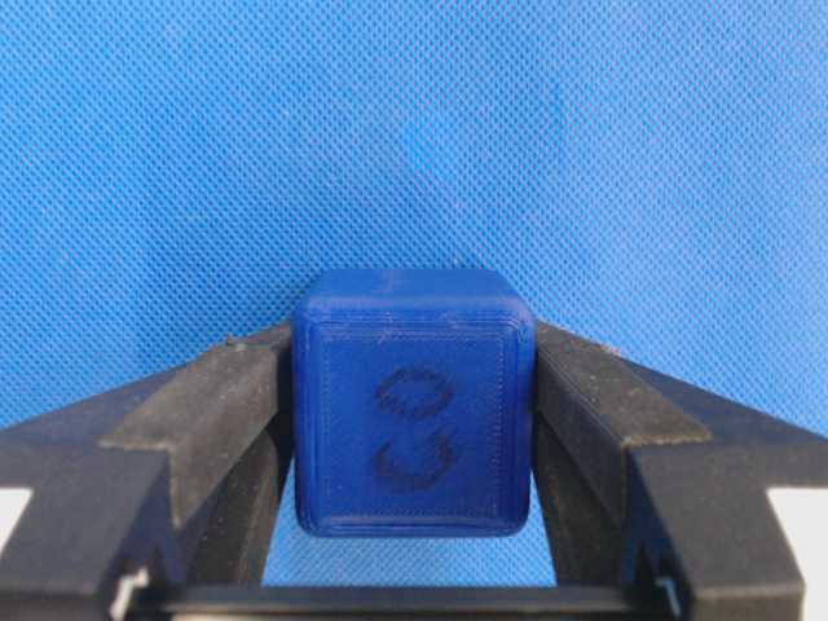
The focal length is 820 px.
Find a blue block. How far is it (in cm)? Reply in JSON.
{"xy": [415, 359], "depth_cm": 13.3}
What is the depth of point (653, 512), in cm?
8.9
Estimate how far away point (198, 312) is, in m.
0.168
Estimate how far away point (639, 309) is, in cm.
17.1
